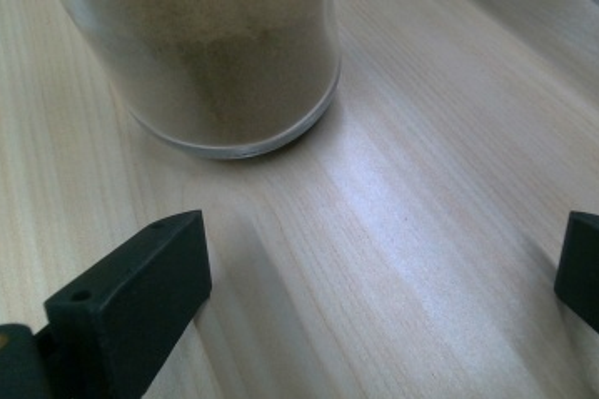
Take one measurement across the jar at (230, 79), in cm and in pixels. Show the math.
True size ≈ 8.1 cm
Edge pixels: (110, 79), (337, 79)
Apparent size = 337 - 110 = 227 px
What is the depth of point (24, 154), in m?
0.15
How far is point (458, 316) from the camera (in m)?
0.12
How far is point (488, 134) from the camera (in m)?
0.15
